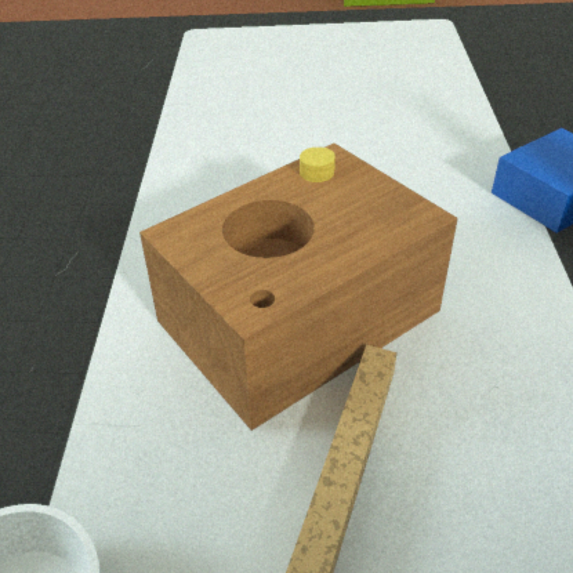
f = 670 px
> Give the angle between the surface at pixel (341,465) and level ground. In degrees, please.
0 deg
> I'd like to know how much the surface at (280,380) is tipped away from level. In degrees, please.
90 deg
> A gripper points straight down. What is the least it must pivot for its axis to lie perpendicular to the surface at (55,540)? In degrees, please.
64 deg
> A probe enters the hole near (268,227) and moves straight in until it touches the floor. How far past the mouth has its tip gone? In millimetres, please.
22 mm
